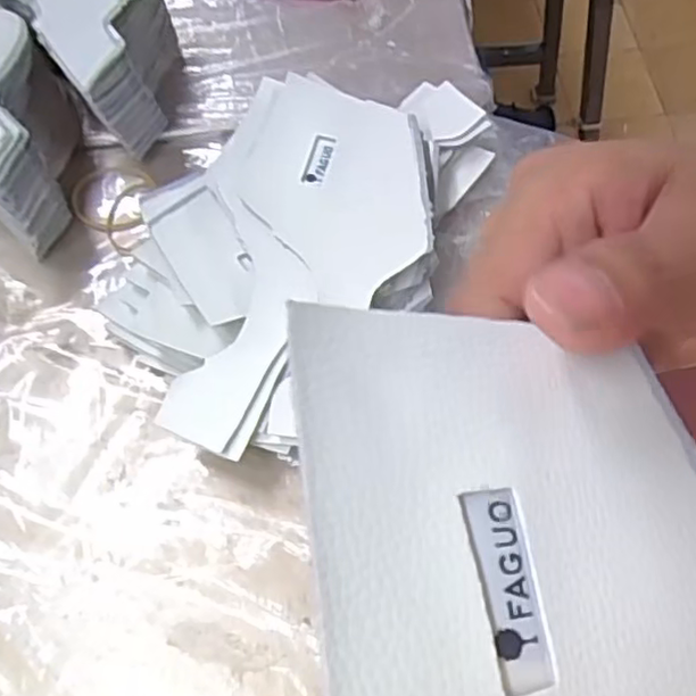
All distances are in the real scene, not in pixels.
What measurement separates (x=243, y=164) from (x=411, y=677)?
1.184 ft

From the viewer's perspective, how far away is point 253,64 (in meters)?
0.519

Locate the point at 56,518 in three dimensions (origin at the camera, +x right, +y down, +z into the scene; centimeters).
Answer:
(-13.8, 8.5, 36.6)

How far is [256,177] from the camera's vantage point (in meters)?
0.415

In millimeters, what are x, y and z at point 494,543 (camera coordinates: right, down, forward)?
(26, 34, 121)

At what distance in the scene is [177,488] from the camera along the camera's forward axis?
0.369 m

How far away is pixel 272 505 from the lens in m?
0.361

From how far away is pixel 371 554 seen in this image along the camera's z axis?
0.109 meters

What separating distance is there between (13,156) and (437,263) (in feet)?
0.734

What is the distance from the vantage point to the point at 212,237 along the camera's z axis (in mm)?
408

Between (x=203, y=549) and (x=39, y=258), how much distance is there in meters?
0.205

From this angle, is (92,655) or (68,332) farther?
(68,332)

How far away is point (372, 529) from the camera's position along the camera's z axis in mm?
111

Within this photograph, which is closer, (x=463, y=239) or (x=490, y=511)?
(x=490, y=511)

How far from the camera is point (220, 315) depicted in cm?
38.4

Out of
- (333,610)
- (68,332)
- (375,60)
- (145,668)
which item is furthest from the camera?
(375,60)

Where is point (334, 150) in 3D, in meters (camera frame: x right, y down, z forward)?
(-0.004, -0.108, 0.427)

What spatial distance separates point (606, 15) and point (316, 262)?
91.5 centimetres

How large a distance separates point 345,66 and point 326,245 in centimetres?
16.7

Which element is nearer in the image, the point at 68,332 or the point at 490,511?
the point at 490,511

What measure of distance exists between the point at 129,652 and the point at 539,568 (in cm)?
26.9

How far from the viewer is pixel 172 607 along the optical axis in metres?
0.340

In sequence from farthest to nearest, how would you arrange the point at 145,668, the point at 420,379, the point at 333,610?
the point at 145,668 > the point at 420,379 > the point at 333,610
